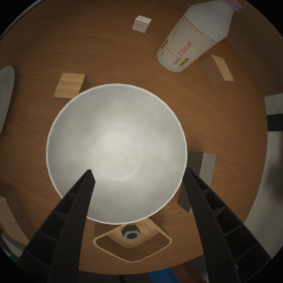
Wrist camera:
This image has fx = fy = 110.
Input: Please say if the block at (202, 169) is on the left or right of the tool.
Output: right
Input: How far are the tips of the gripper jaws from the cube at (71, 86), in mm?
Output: 136
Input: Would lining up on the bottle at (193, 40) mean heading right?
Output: yep
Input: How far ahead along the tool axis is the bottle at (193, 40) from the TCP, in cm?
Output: 8.4
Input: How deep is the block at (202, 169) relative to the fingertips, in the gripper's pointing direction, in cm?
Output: 4.5
